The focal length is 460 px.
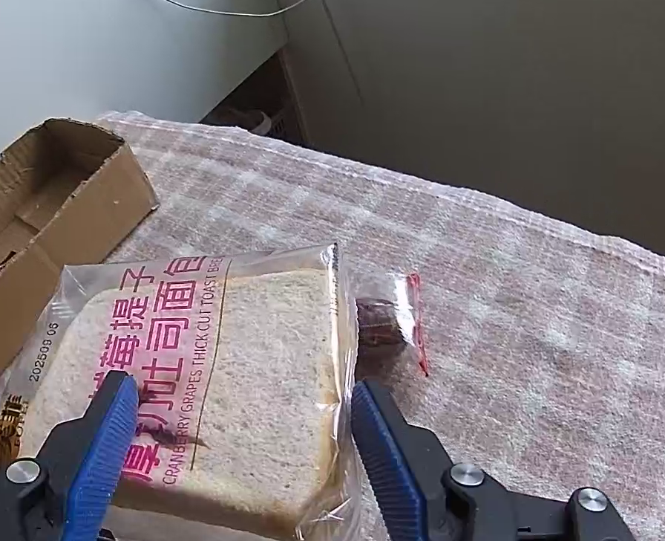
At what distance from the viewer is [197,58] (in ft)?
1.976

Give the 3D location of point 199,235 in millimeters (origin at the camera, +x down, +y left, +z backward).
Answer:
(-25, 95, -317)

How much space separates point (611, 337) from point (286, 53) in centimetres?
74.7

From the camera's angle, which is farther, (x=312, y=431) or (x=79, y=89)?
(x=79, y=89)

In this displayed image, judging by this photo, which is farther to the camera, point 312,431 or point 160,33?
point 160,33

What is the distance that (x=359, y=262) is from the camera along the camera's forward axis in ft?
0.926

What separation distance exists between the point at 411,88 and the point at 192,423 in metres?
0.706

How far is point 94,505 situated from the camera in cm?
7.0

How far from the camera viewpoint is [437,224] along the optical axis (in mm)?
291

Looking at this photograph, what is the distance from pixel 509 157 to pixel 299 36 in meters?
0.413

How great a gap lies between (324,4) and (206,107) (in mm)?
260

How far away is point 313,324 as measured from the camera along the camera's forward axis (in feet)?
0.390

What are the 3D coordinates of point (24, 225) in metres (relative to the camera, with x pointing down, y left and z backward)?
(-0.044, 0.289, -0.362)

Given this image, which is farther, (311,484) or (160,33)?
(160,33)

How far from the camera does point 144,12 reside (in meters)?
0.492

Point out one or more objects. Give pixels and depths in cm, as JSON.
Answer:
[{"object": "cardboard box", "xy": [90, 214], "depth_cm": 28.9}, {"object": "bench", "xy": [569, 318], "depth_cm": 23.7}, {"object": "bagged toast", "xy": [222, 378], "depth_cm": 11.1}]

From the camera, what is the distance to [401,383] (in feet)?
0.765

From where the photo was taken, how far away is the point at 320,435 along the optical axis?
4.01 inches
